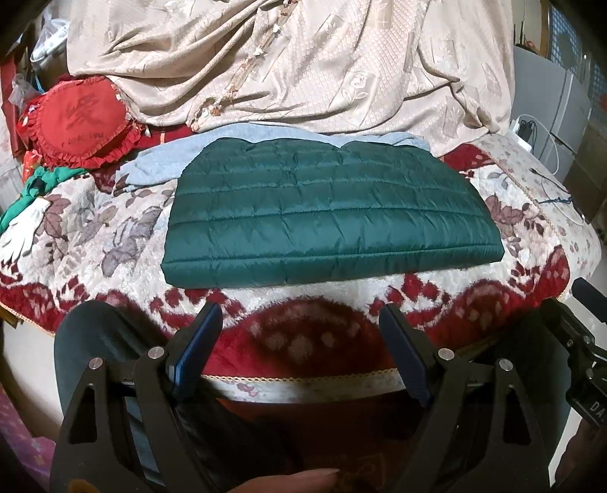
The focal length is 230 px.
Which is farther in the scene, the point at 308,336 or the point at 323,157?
the point at 323,157

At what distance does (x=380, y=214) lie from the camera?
0.23 meters

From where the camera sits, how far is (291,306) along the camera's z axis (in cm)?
25.4

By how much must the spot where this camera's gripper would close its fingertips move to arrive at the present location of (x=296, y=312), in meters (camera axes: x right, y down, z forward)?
(-0.004, 0.036, 0.120)

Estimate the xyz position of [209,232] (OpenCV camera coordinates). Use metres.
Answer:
(-0.092, -0.016, 0.225)

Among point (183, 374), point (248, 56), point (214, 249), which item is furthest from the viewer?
point (248, 56)

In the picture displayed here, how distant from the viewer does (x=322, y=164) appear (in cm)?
27.9

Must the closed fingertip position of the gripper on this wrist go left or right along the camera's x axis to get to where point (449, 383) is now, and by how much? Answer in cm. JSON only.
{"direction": "right", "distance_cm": 4.9}

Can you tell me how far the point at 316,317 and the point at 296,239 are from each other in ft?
0.30

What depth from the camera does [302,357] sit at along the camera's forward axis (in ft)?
0.77

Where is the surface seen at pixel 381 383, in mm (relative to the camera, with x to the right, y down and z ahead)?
(102, 169, 244)

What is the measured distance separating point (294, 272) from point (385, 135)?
19.68 inches

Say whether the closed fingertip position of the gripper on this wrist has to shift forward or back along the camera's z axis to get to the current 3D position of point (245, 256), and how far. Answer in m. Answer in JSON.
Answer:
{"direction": "forward", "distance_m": 0.088}

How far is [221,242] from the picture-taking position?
0.725 feet

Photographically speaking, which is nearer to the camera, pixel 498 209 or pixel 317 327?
pixel 317 327

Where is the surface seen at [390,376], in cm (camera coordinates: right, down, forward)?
(11.2, 16.0, 24.3)

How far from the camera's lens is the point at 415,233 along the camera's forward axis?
0.732 feet

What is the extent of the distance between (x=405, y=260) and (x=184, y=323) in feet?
0.85

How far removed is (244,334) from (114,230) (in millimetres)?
314

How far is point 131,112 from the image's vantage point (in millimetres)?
431

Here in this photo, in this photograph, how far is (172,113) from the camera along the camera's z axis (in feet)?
1.59

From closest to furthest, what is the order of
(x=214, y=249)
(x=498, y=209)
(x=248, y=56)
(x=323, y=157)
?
1. (x=214, y=249)
2. (x=323, y=157)
3. (x=498, y=209)
4. (x=248, y=56)

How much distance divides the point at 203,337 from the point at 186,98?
655 millimetres

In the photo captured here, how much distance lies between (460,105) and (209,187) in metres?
0.73

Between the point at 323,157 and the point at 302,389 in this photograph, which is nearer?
the point at 302,389

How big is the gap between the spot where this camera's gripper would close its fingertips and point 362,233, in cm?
11.8

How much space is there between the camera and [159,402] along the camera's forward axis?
0.158 feet
